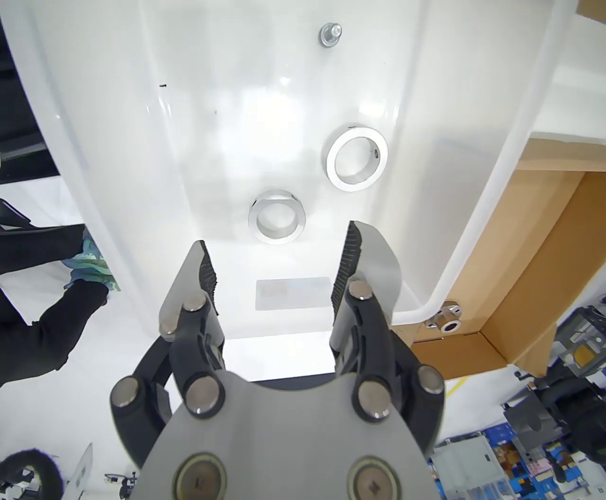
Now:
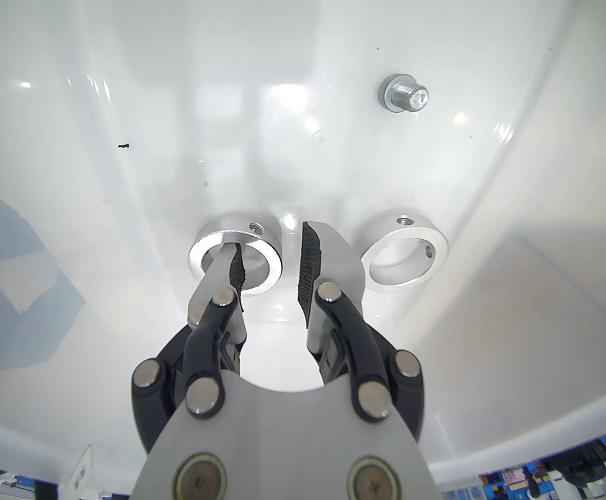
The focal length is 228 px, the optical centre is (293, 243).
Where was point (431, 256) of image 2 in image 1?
[378, 157]
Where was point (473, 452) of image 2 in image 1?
[430, 290]
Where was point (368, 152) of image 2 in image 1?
[318, 79]
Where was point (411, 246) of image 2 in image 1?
[364, 156]
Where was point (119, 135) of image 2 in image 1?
[157, 78]
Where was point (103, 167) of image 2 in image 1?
[145, 103]
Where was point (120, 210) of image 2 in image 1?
[154, 138]
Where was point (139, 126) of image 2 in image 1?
[171, 71]
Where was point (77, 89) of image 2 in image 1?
[133, 48]
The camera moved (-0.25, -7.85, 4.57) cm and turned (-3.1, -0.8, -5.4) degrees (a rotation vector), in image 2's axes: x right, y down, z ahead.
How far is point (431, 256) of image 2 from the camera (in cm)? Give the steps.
In image 1: (378, 157)
Lens distortion: small
Corrected for the turn = (378, 157) rotated by (3.1, 0.8, 5.4) degrees = (392, 151)
Shift in y = 151 - 256 = -105 px
Pixels from centre = 151 - 243 = -92 px
Depth = (focal length * move down - pixels from centre * move ahead) / shift = (228 * (-7.85) - (-92) * 4.57) / (-105) = (-1789.8 - (-420.44)) / (-105) = -1369.36 / (-105) = 13.0 cm
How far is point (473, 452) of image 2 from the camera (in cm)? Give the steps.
In image 1: (430, 290)
Lens distortion: too large to triangulate
Estimated depth: about 10.8 cm
